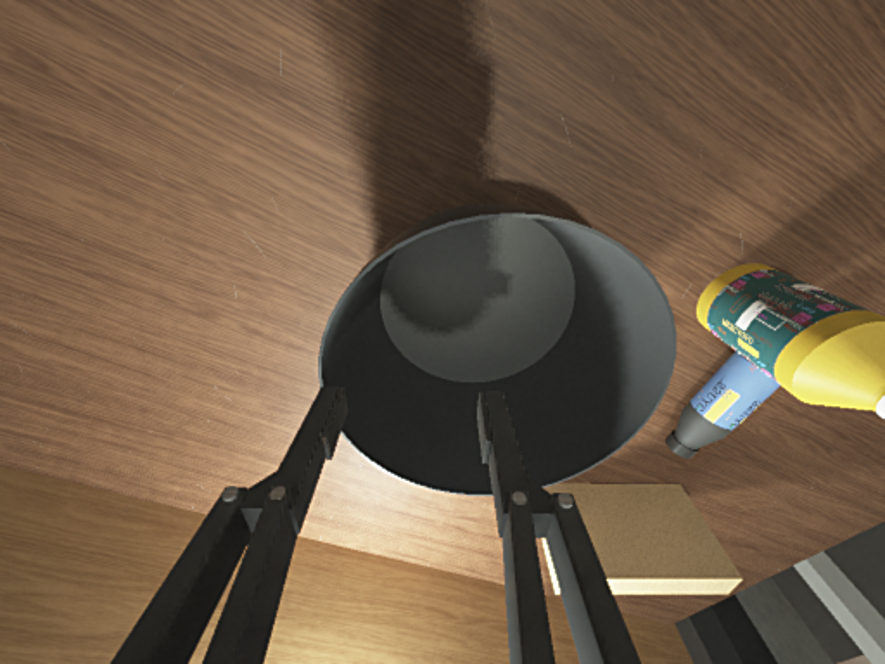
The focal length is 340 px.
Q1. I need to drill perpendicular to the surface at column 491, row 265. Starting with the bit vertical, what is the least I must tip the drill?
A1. about 0°

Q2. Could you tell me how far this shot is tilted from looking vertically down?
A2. about 31°

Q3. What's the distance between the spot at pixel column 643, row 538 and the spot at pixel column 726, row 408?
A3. about 184 mm

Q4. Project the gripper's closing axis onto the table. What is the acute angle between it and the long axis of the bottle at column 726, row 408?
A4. about 75°

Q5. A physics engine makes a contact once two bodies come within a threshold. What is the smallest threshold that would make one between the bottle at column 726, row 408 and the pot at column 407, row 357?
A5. about 157 mm

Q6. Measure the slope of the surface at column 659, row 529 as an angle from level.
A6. about 90°

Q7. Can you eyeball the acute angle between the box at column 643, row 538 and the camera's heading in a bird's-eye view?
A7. about 88°

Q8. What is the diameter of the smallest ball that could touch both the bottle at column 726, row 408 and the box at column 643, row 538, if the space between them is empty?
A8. about 94 mm

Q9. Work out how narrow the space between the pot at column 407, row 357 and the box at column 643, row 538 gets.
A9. about 173 mm

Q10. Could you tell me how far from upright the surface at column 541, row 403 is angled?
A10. about 11°

